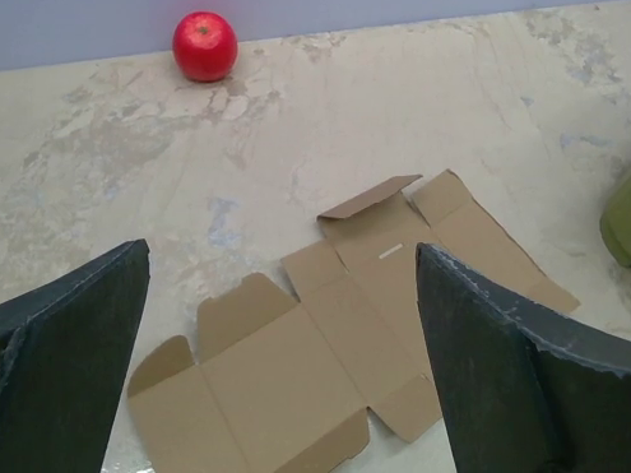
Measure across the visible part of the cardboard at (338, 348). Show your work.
Physical span ≈ 15.3 cm
Edge pixels: (294, 289), (407, 440)
Apparent span = √((407 − 294)² + (440 − 289)²) = 189 px
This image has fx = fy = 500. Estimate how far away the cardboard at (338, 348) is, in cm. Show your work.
Distance = focal length × physical span / apparent span = 500 × 15.3 / 189 = 40.5 cm
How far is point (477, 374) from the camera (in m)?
0.10
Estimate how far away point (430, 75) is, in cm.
65.2
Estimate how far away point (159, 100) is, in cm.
58.0
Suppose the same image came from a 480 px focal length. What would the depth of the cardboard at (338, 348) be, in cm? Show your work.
Distance = focal length × physical span / apparent span = 480 × 15.3 / 189 = 38.9 cm
